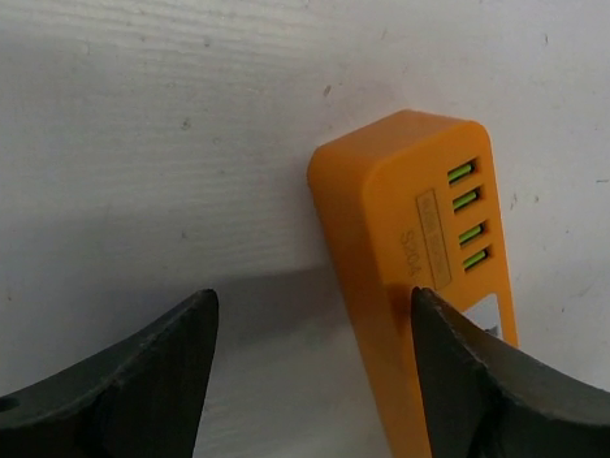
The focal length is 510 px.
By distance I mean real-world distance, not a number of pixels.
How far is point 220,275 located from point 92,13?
0.076 meters

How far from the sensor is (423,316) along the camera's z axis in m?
0.130

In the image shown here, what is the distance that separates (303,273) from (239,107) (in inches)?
2.25

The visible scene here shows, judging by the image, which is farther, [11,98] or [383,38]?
[383,38]

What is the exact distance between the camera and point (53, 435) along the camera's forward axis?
0.208 feet

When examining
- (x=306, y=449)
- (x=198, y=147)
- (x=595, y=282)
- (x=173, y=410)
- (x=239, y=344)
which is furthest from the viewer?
(x=595, y=282)

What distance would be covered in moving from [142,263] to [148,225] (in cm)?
1.1

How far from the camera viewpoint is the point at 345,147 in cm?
14.9

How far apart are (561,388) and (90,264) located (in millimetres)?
113

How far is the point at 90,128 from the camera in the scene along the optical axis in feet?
0.416

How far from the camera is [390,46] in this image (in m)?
0.159

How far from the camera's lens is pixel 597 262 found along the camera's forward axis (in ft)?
0.811

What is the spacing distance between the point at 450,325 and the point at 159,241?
81mm

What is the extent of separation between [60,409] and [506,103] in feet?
0.580

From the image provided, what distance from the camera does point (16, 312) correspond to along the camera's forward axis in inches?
5.15

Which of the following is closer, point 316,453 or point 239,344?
point 239,344

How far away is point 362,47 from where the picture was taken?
0.154 metres

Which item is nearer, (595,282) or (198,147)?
(198,147)

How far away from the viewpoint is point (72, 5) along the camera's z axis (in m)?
0.118

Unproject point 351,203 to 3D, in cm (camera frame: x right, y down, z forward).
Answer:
(1.3, -0.7, 13.9)

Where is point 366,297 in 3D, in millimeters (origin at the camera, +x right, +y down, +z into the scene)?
(19, 21, 159)

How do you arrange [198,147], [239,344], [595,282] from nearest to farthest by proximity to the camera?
[198,147] < [239,344] < [595,282]

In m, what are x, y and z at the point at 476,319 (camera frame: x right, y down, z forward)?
(0.058, 0.030, 0.167)
